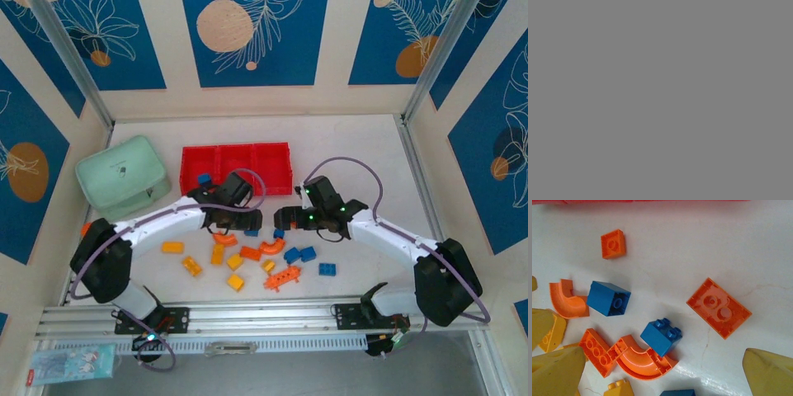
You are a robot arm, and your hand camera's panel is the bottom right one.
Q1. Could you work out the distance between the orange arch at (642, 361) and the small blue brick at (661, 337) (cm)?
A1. 5.3 cm

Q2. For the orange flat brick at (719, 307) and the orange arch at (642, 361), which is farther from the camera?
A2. the orange arch

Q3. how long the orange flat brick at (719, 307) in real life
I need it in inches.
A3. 1.9 in

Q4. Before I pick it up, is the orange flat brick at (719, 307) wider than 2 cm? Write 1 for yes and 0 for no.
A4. 1

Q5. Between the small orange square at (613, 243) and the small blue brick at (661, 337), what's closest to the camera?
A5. the small blue brick

